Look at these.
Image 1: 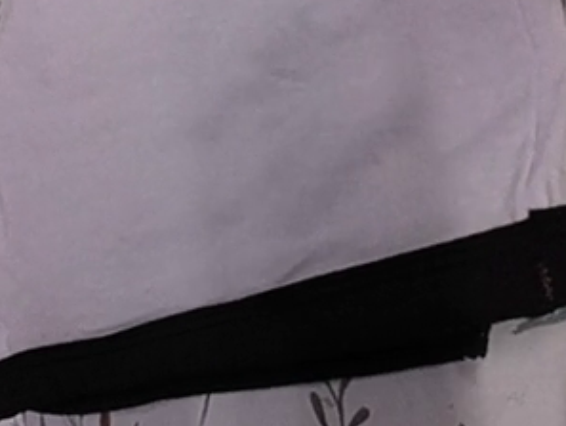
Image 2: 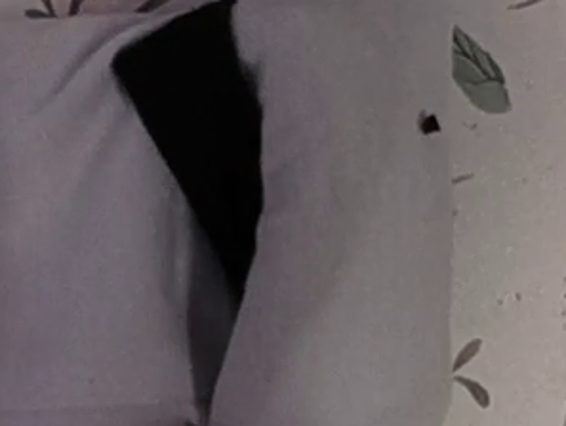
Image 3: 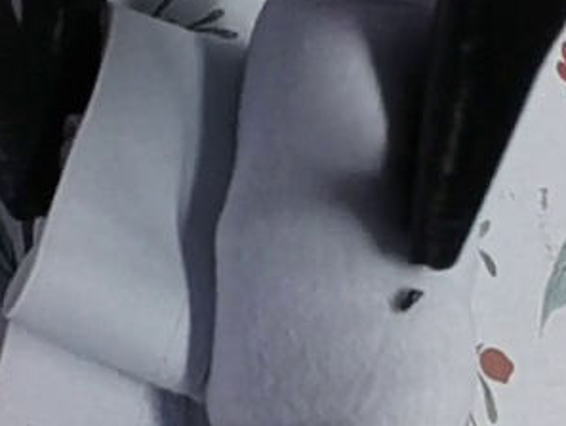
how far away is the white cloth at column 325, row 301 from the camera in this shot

7.8 centimeters

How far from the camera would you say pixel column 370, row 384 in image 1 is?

15.8 centimeters

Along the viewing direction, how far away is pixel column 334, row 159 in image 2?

8.2 centimeters

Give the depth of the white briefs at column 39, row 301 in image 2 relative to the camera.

9.4 centimeters

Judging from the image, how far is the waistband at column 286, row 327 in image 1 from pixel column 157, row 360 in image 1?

4.5 centimeters

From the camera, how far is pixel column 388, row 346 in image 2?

7.9 centimeters

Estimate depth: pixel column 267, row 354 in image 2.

8.0 centimeters

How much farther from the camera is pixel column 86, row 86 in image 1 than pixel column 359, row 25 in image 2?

10.8 centimeters

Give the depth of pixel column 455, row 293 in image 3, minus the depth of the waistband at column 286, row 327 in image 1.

-7.3 centimeters

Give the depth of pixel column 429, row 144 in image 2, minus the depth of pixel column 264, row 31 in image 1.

-9.0 centimeters

